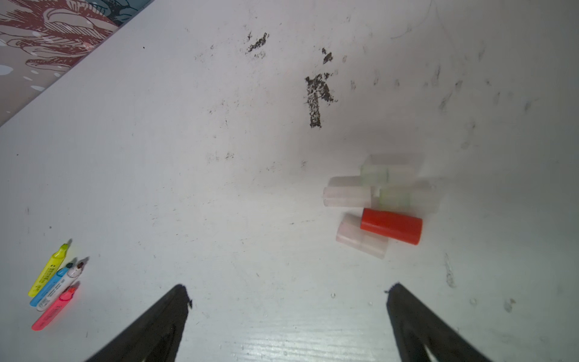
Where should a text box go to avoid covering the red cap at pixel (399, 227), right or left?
left
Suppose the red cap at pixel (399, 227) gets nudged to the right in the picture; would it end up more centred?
no
